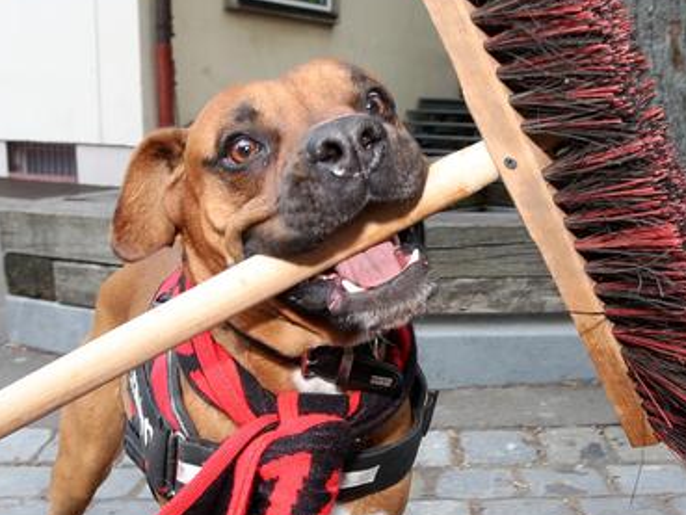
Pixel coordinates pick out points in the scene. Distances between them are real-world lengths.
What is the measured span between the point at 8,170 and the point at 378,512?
8.48 m

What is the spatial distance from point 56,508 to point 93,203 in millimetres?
2266

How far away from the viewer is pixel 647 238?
1502 mm

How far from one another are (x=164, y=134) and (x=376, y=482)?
0.97 metres

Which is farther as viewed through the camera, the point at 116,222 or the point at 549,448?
the point at 549,448

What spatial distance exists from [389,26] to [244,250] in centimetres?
1007

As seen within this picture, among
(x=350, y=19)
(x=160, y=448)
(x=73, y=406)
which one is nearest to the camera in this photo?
(x=160, y=448)

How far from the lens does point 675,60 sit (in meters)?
4.20

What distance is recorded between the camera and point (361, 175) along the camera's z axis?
153cm

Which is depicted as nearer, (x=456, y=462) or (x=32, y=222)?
(x=456, y=462)

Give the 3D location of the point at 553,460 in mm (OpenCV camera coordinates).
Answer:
(821, 792, 3354)

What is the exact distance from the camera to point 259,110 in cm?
190

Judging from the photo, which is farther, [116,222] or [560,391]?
[560,391]

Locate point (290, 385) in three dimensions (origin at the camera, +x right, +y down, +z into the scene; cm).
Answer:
(-12, 28, 184)

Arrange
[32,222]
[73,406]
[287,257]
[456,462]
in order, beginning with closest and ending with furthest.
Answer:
1. [287,257]
2. [73,406]
3. [456,462]
4. [32,222]

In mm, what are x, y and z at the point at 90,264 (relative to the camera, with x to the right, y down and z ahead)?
(-1267, 37, 4113)

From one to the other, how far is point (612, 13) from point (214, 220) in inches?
37.1

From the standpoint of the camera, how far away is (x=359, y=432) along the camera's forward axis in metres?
1.78

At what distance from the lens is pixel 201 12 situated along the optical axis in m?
8.22

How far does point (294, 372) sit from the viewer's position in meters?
1.84

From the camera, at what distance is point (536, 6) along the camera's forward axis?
1.42m

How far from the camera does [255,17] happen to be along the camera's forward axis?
352 inches

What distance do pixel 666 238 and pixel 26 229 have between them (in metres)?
3.54
